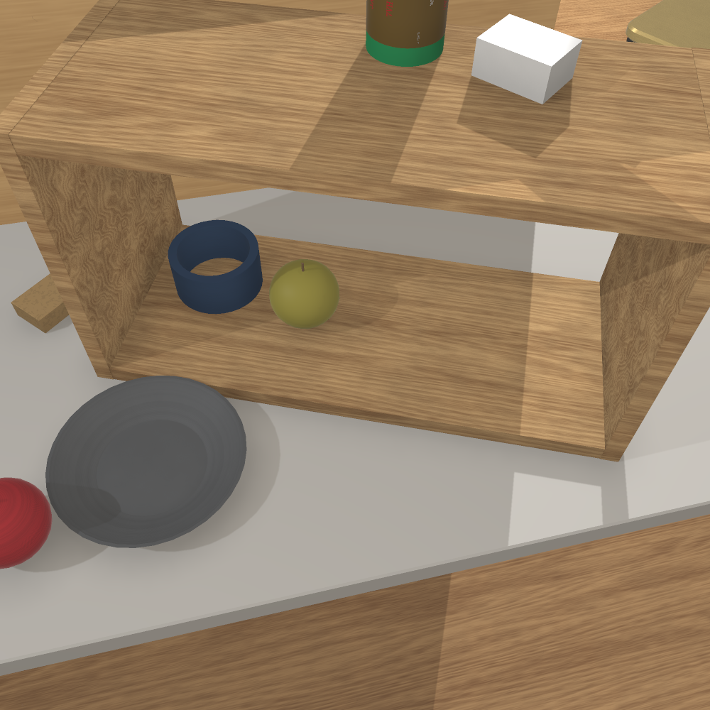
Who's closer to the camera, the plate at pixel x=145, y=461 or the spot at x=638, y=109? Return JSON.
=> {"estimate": "spot at x=638, y=109"}
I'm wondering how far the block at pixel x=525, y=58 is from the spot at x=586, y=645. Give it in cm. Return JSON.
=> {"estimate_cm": 108.4}
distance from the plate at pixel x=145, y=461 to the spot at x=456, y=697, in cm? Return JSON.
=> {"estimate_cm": 81.7}
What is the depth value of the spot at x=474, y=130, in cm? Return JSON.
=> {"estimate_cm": 50.7}
